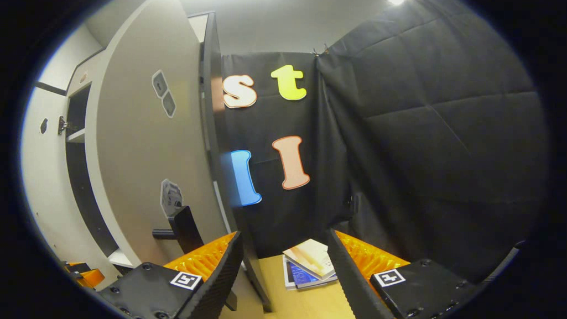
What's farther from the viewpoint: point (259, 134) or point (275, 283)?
Point (259, 134).
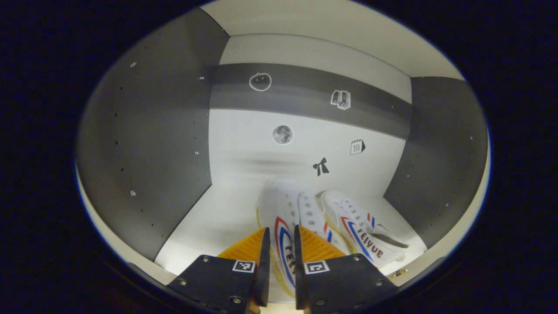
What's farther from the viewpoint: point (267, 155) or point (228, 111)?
Point (267, 155).
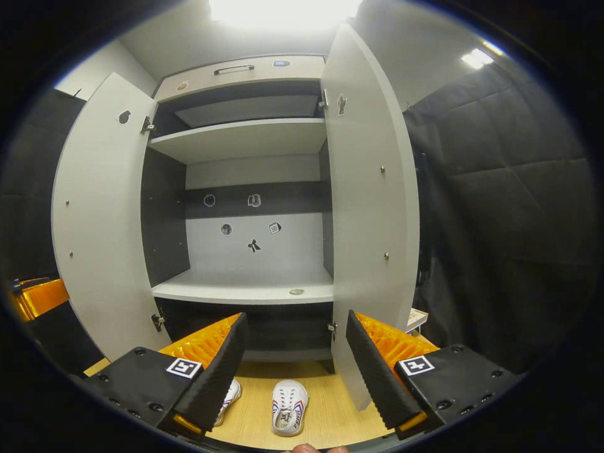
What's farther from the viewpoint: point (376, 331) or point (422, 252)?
Point (422, 252).
